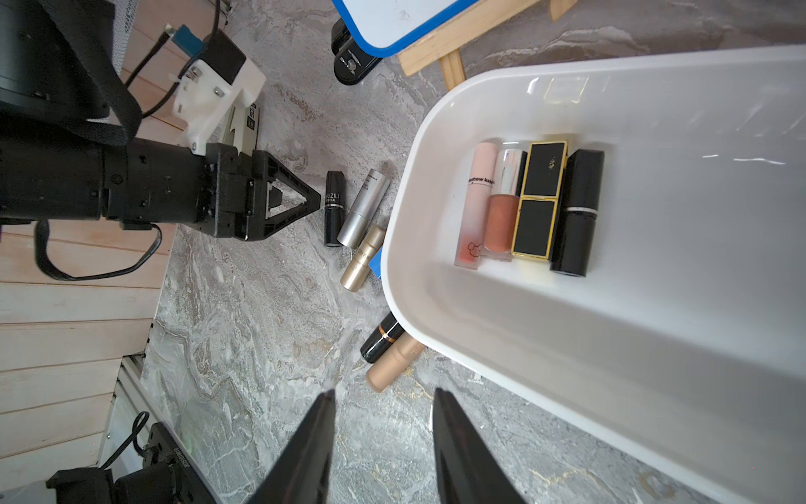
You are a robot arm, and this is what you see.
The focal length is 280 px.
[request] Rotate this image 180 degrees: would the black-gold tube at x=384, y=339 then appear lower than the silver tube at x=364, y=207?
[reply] No.
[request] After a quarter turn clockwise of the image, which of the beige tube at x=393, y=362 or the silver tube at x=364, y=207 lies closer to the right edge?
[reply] The silver tube.
